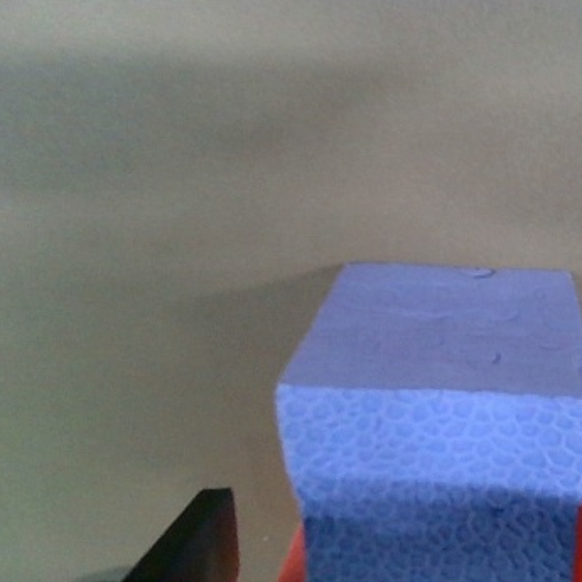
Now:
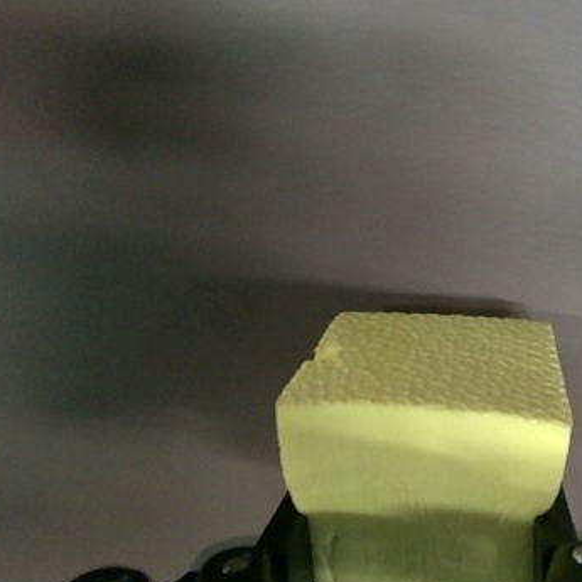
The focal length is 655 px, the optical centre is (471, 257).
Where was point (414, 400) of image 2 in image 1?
moved
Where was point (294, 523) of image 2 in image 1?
on the gripper
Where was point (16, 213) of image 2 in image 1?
out of view
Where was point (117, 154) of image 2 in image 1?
out of view
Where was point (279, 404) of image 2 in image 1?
moved
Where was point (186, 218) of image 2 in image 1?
out of view
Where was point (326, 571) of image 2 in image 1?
moved
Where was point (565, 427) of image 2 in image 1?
moved
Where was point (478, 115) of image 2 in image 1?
out of view
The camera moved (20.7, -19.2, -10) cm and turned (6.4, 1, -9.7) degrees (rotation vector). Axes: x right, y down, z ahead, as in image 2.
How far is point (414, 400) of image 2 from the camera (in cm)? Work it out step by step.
Same point in image 1: it moved, so can't triangulate
Depth ~ 12.5 cm
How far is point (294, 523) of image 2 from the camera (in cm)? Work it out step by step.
Same point in image 1: it moves with the camera, so can't triangulate
Depth ~ 13.0 cm
